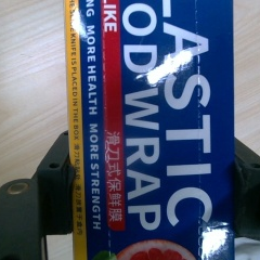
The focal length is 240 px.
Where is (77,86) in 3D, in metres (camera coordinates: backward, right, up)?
(-0.076, -0.017, 0.014)

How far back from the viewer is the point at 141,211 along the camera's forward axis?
0.077 m

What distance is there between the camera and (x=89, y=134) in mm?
77

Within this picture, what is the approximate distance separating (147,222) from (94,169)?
25 mm

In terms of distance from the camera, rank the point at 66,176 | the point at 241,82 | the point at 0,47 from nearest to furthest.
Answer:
the point at 66,176 < the point at 0,47 < the point at 241,82

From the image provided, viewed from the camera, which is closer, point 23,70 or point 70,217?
point 70,217

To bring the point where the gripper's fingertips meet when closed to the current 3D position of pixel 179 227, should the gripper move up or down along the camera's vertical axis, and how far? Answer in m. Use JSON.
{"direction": "down", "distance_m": 0.025}

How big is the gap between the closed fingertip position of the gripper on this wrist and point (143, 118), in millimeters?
38

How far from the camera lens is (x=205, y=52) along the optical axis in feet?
0.257

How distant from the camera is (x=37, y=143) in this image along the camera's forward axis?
0.227 metres

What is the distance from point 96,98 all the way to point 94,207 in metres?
0.036

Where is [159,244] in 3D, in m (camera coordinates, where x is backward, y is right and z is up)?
(-0.077, 0.010, -0.037)

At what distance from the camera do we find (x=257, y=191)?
0.245 feet

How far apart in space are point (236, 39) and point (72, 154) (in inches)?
9.47

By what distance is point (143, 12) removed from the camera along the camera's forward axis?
76mm

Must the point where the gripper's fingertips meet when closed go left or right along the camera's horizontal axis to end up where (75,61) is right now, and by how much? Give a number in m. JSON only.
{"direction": "left", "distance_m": 0.023}

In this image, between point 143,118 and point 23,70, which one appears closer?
point 143,118

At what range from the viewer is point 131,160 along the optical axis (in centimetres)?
7.7

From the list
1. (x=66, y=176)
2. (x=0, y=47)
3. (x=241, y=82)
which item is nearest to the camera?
(x=66, y=176)

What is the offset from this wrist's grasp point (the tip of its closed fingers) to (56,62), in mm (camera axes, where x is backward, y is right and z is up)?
(-104, -74, 71)

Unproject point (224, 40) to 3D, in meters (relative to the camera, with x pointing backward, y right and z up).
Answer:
(-0.078, 0.031, 0.029)

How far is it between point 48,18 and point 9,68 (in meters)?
0.058

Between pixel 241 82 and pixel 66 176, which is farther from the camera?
pixel 241 82

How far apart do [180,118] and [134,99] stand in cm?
1.6

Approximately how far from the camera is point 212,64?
79 mm

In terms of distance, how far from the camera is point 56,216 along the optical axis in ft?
0.240

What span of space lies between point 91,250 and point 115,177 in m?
0.025
